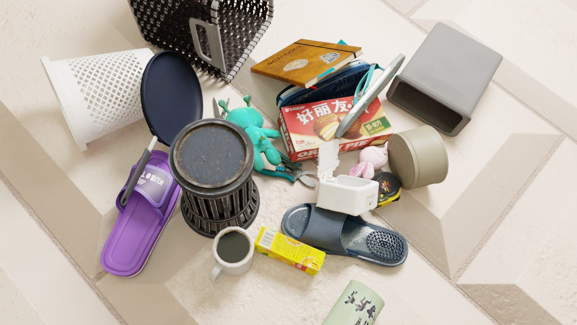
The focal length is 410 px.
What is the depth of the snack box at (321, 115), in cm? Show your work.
Edge pixels: (281, 136), (386, 116)
Physical span across the line of sight: about 23.9 cm
Span in the image = sqrt((386 - 281)^2 + (136 - 116)^2) = 107 px
Depth = focal length * physical span / span in the image = 410 * 23.9 / 107 = 91.6 cm
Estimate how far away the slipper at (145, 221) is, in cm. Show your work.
Edge pixels: (167, 153), (107, 271)
Physical span across the line of sight: about 25.8 cm
Span in the image = sqrt((167 - 107)^2 + (271 - 153)^2) = 132 px
Depth = focal length * physical span / span in the image = 410 * 25.8 / 132 = 80.1 cm
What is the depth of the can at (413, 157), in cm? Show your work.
Edge pixels: (409, 129), (425, 186)
Physical span across the line of sight: about 12.4 cm
Span in the image = sqrt((425 - 409)^2 + (186 - 129)^2) = 59 px
Depth = focal length * physical span / span in the image = 410 * 12.4 / 59 = 86.2 cm
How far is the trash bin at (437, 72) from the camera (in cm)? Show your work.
Edge pixels: (468, 36), (420, 119)
Physical span across the line of sight: about 23.2 cm
Span in the image = sqrt((468 - 420)^2 + (119 - 36)^2) = 96 px
Depth = focal length * physical span / span in the image = 410 * 23.2 / 96 = 99.1 cm
